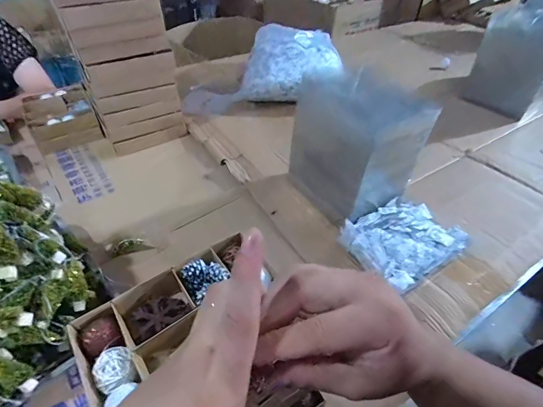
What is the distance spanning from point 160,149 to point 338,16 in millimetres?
1385

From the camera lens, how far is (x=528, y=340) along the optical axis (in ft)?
4.184

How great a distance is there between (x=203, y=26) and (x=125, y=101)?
1160 mm

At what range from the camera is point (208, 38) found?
6.092ft

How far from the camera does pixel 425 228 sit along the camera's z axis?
68.2cm

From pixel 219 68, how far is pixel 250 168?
0.619 meters

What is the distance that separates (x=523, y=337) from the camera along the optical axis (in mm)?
1285

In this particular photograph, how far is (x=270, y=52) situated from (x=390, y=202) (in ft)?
1.999

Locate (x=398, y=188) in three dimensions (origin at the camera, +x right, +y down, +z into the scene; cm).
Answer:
(26.8, -3.1, 72.5)

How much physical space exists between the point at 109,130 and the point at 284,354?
0.849 m

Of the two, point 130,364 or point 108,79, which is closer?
point 130,364

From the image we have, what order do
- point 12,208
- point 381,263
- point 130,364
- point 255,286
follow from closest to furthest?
point 255,286 < point 130,364 < point 12,208 < point 381,263

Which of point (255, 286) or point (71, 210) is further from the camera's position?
point (71, 210)

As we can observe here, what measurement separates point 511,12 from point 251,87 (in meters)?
0.780

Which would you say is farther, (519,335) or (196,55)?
(196,55)

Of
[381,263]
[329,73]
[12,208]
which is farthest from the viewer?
[329,73]

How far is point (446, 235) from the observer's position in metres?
0.662

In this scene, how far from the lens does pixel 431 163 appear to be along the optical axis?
978 millimetres

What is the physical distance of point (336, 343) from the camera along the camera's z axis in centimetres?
19.6

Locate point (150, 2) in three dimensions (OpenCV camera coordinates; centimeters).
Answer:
(-26.4, -44.0, 75.1)

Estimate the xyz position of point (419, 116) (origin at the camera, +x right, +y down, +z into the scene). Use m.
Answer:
(0.277, -0.163, 0.642)

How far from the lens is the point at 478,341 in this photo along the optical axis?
1338mm

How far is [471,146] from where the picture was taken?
101.5 cm
